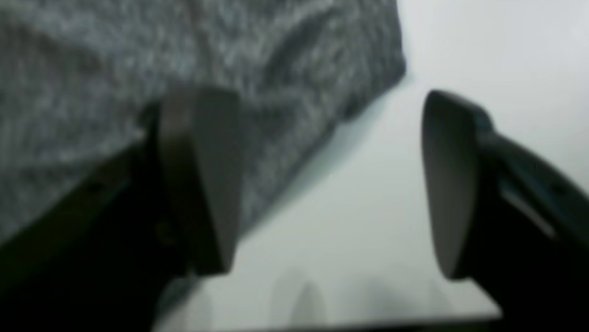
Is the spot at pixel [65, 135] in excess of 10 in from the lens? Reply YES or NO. NO
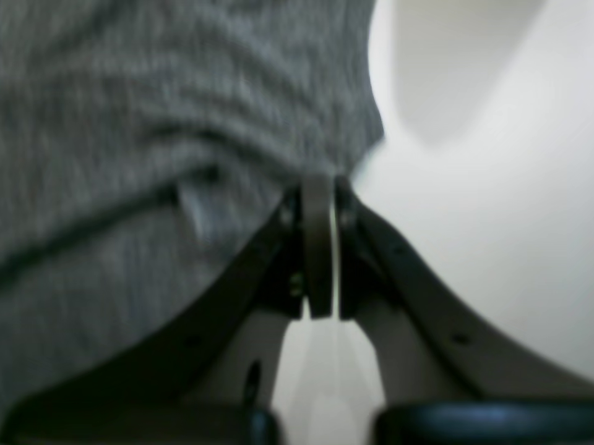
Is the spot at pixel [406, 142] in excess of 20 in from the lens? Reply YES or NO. NO
